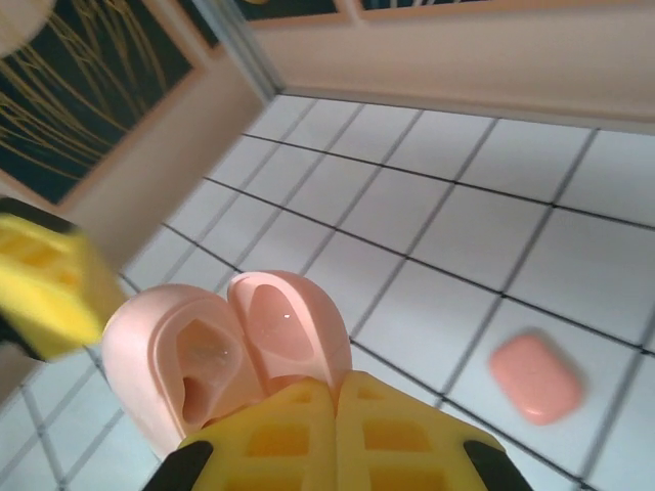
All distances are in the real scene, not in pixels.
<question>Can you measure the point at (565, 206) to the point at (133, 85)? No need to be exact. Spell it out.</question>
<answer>Sixty-one centimetres.</answer>
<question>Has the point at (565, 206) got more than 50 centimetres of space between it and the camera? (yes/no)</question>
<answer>No.</answer>
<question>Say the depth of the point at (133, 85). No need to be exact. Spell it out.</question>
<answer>Sixty-one centimetres.</answer>
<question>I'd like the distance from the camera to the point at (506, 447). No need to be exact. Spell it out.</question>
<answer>Twenty-eight centimetres.</answer>
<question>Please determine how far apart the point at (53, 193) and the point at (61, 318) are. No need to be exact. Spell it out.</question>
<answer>Fifty-seven centimetres.</answer>
